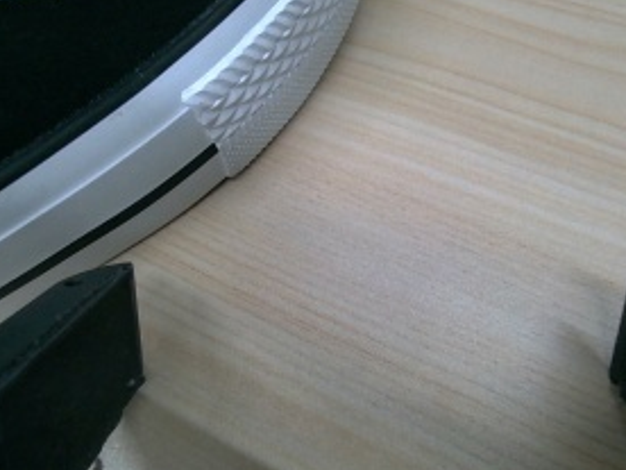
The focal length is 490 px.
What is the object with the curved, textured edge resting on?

The wood-grain surface

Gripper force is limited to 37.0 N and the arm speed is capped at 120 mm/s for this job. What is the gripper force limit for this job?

37.0 N

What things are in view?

A curved black and pale grey object with a textured edge, a light wood-grain surface, and dark gripper fingers.

Taking 210 millimetres as the threshold, is the sole @ x=266, y=76 beyond it from the camera? (Y/N)

N

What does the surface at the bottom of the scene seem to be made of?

Light wood or wood-look material

